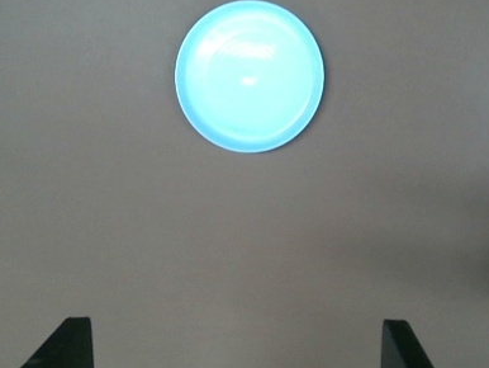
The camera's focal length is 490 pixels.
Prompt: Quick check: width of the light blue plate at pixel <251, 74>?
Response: 18.5 cm.

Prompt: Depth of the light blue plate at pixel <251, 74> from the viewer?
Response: 61.6 cm.

